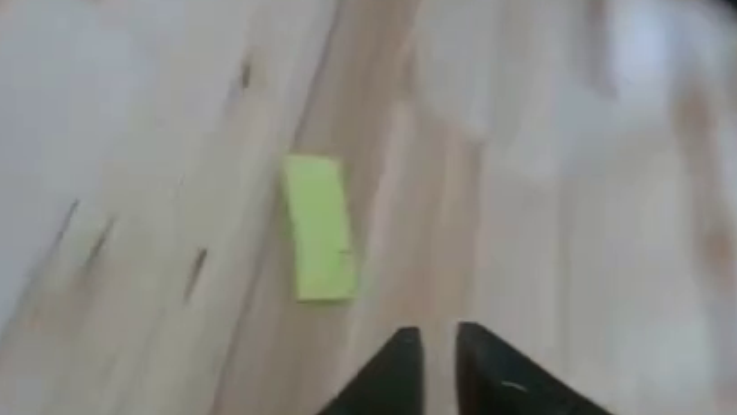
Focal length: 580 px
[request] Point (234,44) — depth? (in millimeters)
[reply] 219 millimeters
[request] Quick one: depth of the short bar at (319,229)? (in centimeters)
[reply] 19.1 centimeters
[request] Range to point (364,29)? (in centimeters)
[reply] 25.7 centimeters
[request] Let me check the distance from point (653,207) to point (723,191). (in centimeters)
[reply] 8.0 centimeters
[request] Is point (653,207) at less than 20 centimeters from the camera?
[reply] no
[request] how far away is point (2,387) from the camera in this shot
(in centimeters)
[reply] 13.6 centimeters
